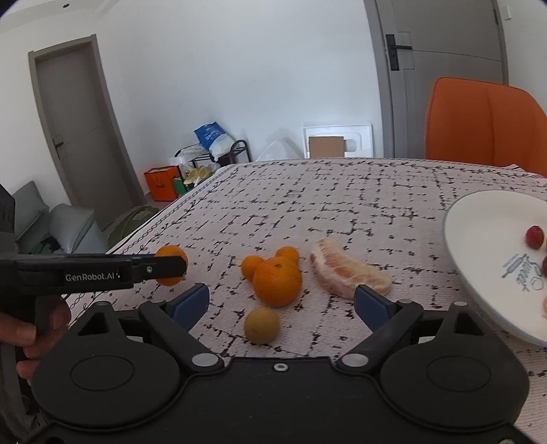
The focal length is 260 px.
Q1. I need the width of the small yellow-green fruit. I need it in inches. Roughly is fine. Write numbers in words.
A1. one inch

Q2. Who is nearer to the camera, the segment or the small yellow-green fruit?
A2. the small yellow-green fruit

